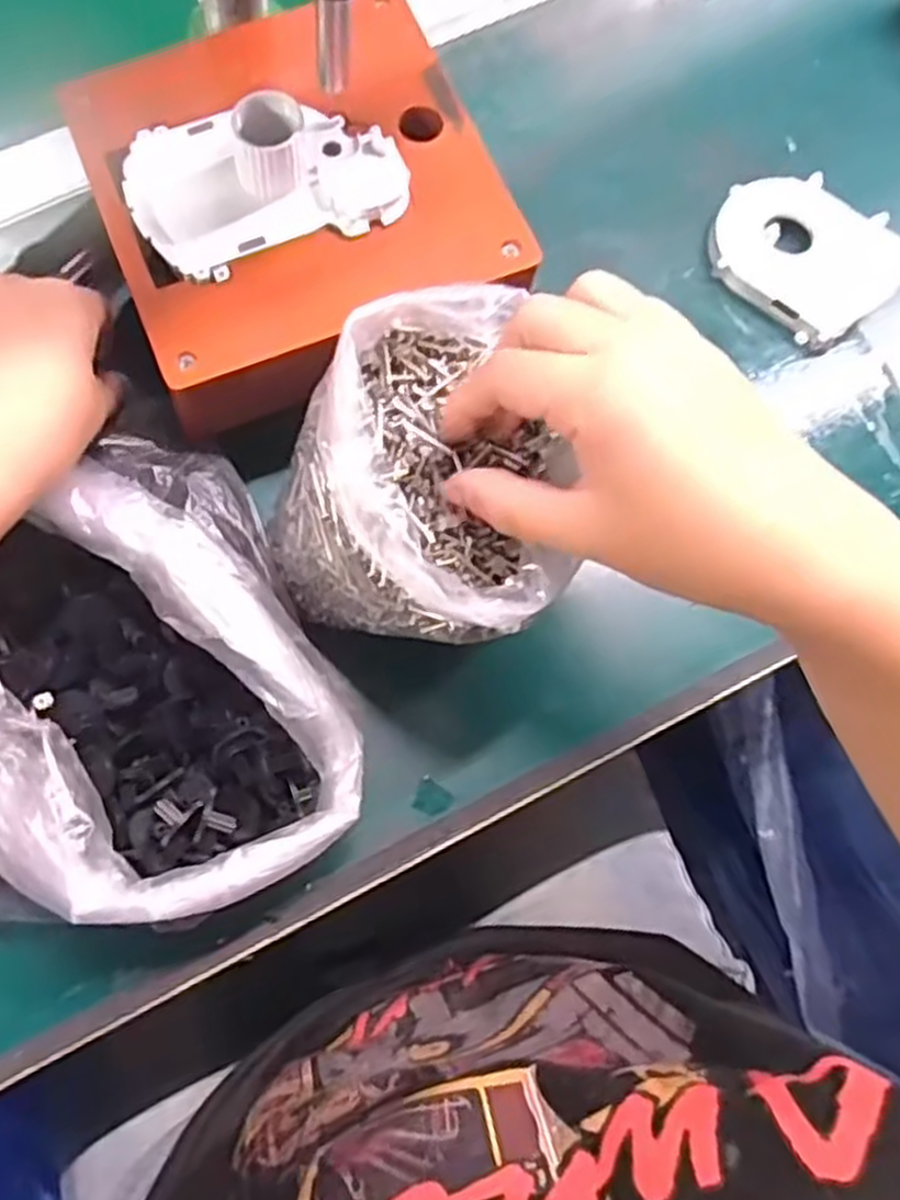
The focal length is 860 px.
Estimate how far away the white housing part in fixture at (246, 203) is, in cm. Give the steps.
Edges: (134, 223), (392, 138)
Actual size ≈ 10.2 cm
Size in the image = √((392 − 134)² + (223 − 138)²) = 272 px
Depth = focal length × actual size ÷ size in the image = 860 × 10.2 ÷ 272 = 32.2 cm
